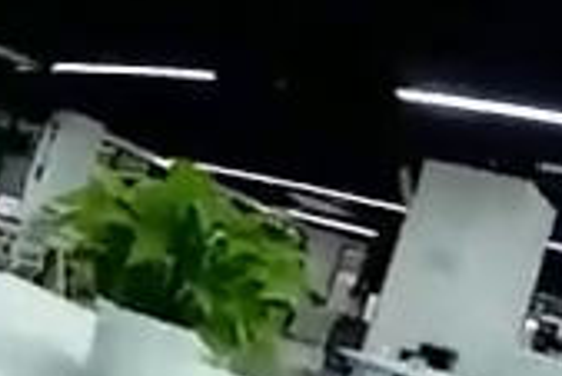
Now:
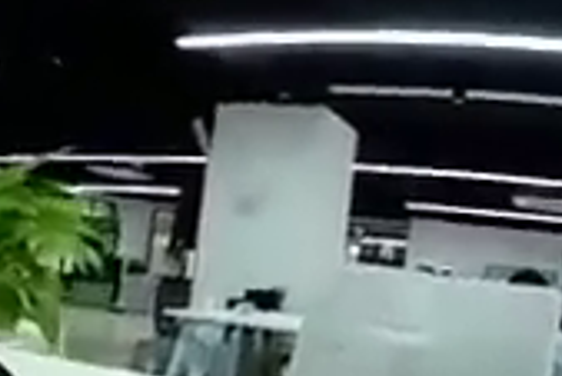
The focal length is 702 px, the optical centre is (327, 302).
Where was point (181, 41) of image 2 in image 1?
[401, 92]
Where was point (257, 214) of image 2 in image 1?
[446, 273]
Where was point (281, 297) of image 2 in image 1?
[452, 358]
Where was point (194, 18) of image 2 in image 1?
[416, 72]
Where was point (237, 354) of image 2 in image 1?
out of view
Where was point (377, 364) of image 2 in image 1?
out of view
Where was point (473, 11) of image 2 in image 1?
out of view
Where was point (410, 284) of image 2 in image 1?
out of view
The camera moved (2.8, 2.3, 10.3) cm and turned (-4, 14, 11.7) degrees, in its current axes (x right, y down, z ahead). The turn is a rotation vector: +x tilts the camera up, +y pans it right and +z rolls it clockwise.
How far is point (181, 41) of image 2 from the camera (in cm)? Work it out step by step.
In image 1: (401, 92)
Lens distortion: too large to triangulate
Estimated depth ≈ 436.2 cm
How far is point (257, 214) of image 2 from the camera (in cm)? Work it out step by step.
In image 1: (446, 273)
Lens distortion: small
Without the rotation = (446, 273) rotated by (4, -14, -11.7) degrees = (261, 218)
Shift in x = 261 - 257 = 4 px, too small to triangulate
Estimated depth ≈ 498.0 cm
